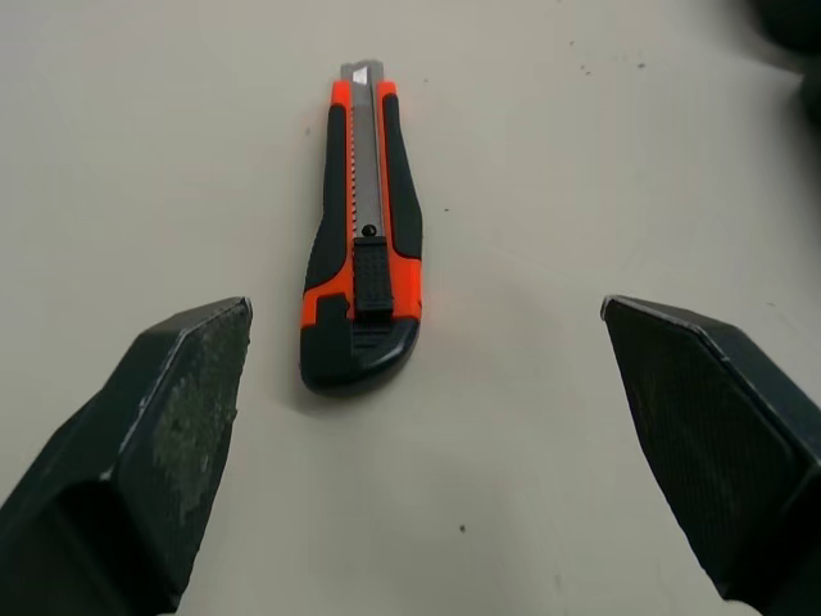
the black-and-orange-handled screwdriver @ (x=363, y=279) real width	36 millimeters
